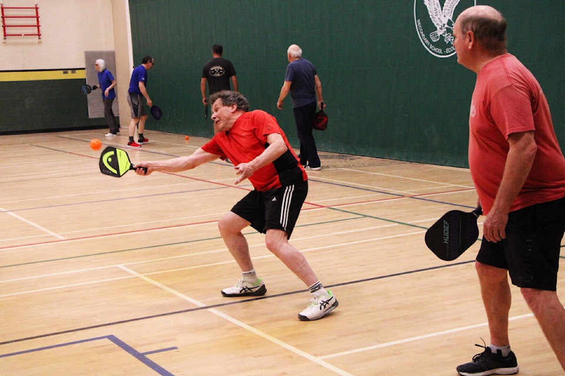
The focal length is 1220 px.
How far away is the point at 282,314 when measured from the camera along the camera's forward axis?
7475 mm

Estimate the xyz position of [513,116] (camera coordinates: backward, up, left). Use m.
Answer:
(-4.70, 0.28, -0.89)

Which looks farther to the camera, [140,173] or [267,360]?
[140,173]

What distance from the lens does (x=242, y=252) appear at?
8047 millimetres

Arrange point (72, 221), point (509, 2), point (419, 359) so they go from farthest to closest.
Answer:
point (509, 2) > point (72, 221) > point (419, 359)

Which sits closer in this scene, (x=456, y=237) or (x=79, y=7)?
(x=456, y=237)

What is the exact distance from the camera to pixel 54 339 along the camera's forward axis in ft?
22.5

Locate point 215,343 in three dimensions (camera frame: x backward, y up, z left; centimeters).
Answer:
(-666, -85, 37)

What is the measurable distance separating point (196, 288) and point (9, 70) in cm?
2347

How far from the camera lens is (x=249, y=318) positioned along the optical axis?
7388mm

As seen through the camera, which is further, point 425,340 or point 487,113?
point 425,340

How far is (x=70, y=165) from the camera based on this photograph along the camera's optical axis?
20.4m

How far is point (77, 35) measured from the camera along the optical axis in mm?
32163

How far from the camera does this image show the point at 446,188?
14739 millimetres

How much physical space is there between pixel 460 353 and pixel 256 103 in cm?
1880

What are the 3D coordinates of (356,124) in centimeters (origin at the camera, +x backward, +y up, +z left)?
(-2047, 107, -125)

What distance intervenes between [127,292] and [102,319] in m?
0.97

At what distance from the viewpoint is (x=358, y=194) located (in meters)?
14.5

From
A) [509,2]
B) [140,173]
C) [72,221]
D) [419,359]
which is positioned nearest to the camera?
[419,359]

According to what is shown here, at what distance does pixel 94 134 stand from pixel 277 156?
24101 mm

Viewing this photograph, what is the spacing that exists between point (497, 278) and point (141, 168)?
9.52 feet

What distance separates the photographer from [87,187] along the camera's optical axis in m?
16.5

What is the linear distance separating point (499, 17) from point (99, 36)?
2846 centimetres
